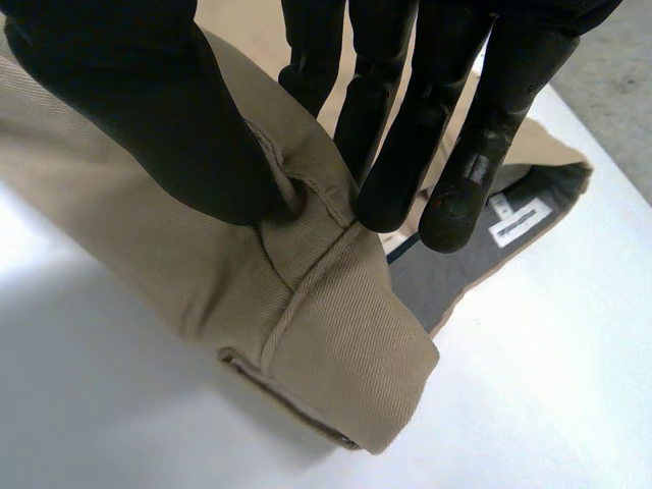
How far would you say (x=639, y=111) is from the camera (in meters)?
0.578

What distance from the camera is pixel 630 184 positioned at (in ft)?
1.938

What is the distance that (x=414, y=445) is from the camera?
178 millimetres

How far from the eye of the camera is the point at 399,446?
6.83 inches

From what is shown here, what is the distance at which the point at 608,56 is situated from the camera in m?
0.581

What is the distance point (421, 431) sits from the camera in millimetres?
183

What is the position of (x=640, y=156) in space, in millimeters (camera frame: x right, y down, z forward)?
(474, -126, 593)

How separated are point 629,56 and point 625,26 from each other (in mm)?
41

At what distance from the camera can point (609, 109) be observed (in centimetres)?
59.9

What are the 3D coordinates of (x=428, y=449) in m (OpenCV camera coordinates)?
(0.048, 0.094, 0.180)

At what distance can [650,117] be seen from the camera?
1.876 feet
